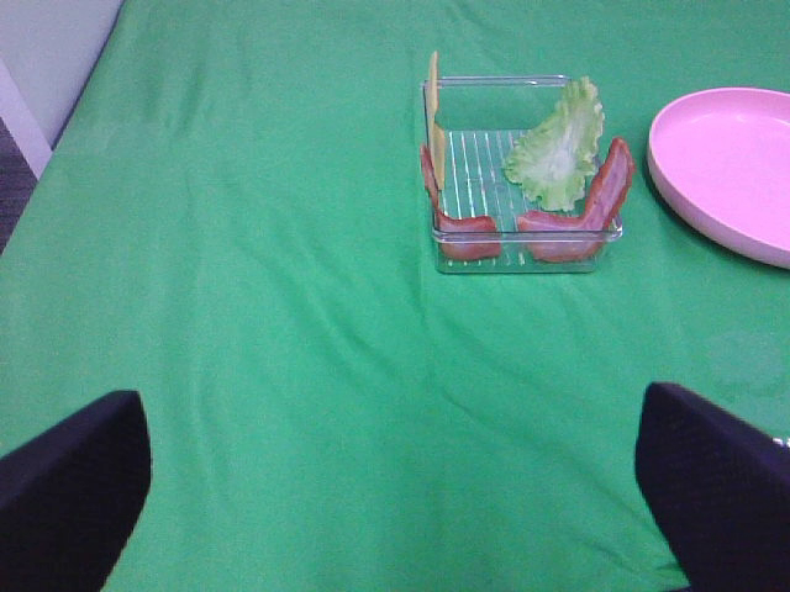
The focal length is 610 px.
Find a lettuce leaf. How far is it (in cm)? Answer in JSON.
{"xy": [558, 148], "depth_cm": 51.8}
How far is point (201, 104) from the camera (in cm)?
59.3
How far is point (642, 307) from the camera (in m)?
0.443
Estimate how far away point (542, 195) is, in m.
0.512
